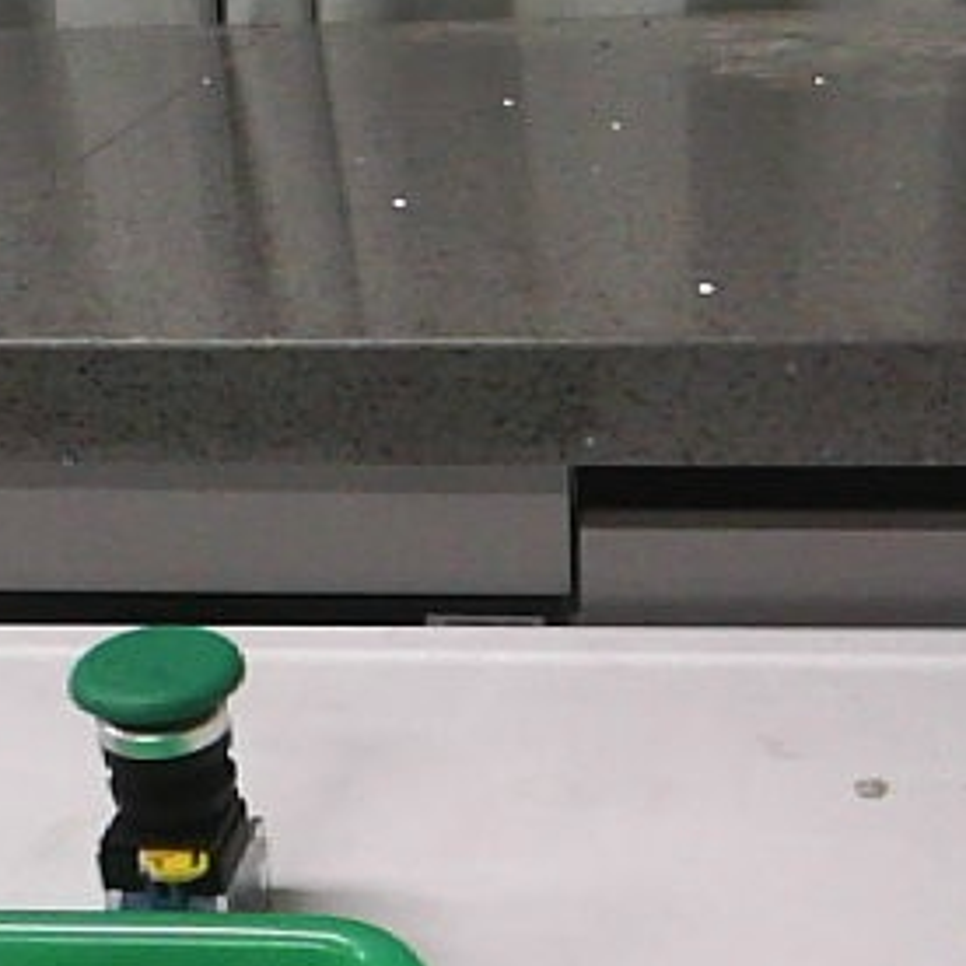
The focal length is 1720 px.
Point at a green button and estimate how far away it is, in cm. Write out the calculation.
Pixel: (148, 680)
Edge pixels: (71, 679), (243, 679)
Size in the image = 243 - 71 = 172 px
Actual size ≈ 3.7 cm
Depth = focal length * actual size / size in the image = 1720 * 3.7 / 172 = 37.0 cm
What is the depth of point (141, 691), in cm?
37.1
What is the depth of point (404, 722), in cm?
50.6
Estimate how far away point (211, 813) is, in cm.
38.8
